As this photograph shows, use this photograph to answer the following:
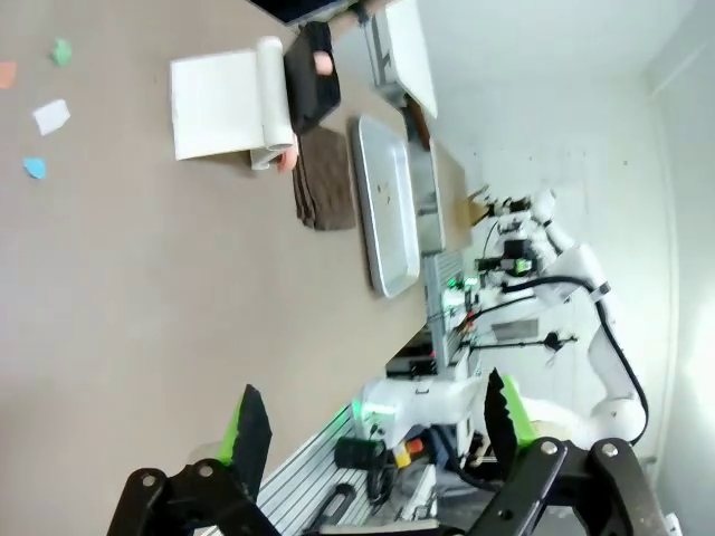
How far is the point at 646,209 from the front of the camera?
9.993ft

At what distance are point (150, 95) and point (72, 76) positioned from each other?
8.5 cm

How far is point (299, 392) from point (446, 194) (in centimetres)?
198.7

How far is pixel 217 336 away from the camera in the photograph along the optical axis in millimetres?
376

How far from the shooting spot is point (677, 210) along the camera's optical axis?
275.7 centimetres

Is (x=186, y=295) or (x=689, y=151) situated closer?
(x=186, y=295)

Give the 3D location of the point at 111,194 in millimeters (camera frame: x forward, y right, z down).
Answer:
(268, -199, -74)

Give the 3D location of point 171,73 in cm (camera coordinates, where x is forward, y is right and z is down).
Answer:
(31.9, -18.7, -20.8)

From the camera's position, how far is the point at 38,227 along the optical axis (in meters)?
0.208

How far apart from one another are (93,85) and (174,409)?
283 millimetres

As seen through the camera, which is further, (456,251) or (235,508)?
(456,251)

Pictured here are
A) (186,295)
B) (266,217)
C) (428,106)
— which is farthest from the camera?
(428,106)

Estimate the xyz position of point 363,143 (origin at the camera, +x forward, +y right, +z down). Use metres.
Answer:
(0.784, -0.003, -0.295)

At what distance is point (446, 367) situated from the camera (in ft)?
7.754

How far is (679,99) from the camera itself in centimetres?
227.0

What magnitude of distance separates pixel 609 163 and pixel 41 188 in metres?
4.015

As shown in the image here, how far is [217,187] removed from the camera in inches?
15.19

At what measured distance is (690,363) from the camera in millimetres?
2546

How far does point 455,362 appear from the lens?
2465 millimetres

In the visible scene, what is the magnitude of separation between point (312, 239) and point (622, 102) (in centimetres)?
387.4

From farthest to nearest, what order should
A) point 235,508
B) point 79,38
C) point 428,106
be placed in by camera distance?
1. point 428,106
2. point 79,38
3. point 235,508

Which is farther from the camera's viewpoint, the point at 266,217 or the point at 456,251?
the point at 456,251

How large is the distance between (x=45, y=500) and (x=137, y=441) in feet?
0.323
